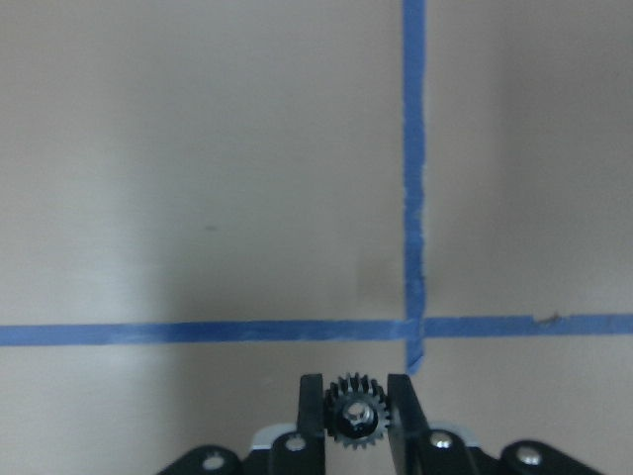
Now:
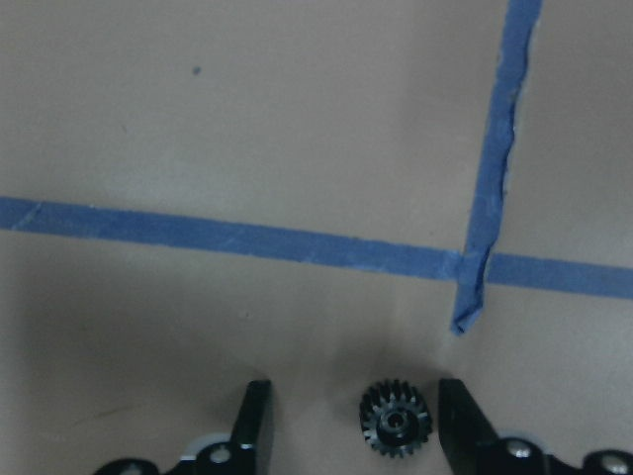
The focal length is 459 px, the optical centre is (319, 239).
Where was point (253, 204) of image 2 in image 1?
[260, 308]
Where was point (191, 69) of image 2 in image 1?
[209, 229]
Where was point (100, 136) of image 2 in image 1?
[157, 279]
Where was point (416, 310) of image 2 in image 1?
[379, 362]
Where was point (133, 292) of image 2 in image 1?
[189, 376]
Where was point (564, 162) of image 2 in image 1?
[460, 252]
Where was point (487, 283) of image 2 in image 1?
[424, 338]
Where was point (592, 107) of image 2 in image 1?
[473, 213]
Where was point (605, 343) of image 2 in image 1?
[514, 368]
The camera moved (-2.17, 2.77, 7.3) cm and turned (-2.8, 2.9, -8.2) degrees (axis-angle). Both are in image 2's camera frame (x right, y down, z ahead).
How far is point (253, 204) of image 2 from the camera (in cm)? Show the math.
Match in image 1: (260, 308)
Lens distortion: small
Without the rotation = (260, 308) rotated by (2.8, -2.9, 8.2) degrees = (229, 275)
Disparity in y = 275 - 204 = 71 px
Pixels from centre = 275 - 239 = 36 px
Depth = (focal length · move down - pixels from centre · move ahead) / disparity = (459 · 2.77 - 36 · 7.3) / 71 = (1271.43 - 262.8) / 71 = 1008.63 / 71 = 14.2 cm
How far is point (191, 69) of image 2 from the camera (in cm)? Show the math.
Match in image 1: (209, 229)
Lens distortion: small
Without the rotation = (209, 229) rotated by (2.8, -2.9, 8.2) degrees = (188, 189)
Disparity in y = 189 - 69 = 120 px
Pixels from centre = 189 - 239 = -50 px
Depth = (focal length · move down - pixels from centre · move ahead) / disparity = (459 · 2.77 - (-50) · 7.3) / 120 = (1271.43 - (-365)) / 120 = 1636.43 / 120 = 13.6 cm
